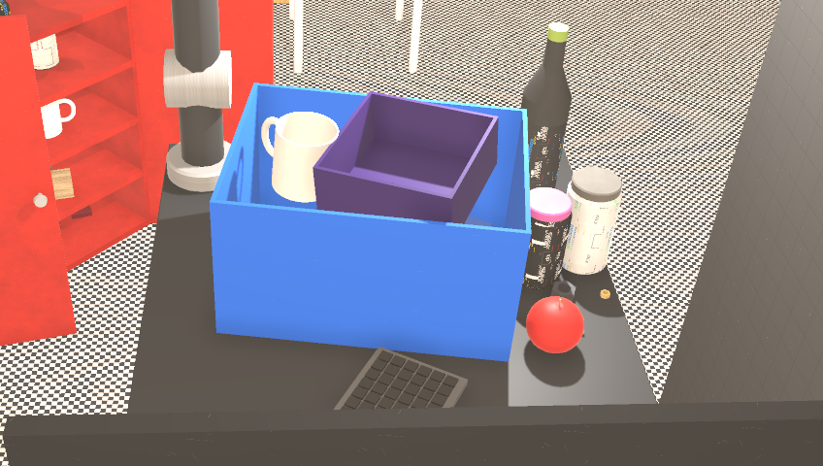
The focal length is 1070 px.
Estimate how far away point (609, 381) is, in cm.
144.3
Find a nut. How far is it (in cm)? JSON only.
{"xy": [564, 289], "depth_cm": 157.9}
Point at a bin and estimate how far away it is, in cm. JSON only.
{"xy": [408, 158], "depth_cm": 152.1}
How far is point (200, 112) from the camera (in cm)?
165.0
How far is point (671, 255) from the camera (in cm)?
287.7
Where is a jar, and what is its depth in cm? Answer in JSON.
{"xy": [546, 237], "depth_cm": 151.8}
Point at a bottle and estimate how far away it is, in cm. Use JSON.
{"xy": [547, 111], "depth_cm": 164.5}
